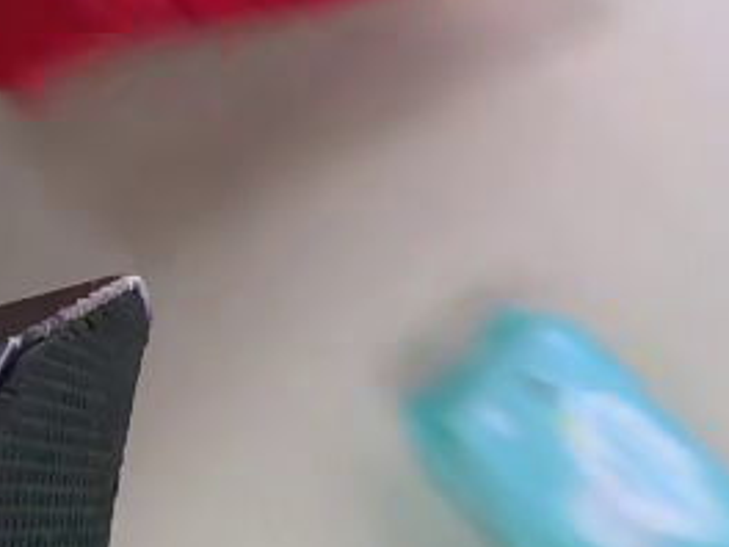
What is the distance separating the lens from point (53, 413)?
7.8 cm

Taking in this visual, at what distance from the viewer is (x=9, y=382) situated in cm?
7.1

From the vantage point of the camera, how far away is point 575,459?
0.223 m

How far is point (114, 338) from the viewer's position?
9.5cm

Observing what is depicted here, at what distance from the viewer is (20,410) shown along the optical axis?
0.072 m

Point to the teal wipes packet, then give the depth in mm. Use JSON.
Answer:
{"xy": [617, 526], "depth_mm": 217}

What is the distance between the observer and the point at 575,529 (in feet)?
0.711

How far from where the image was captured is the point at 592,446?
0.225 metres

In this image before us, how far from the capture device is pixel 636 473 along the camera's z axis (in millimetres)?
223
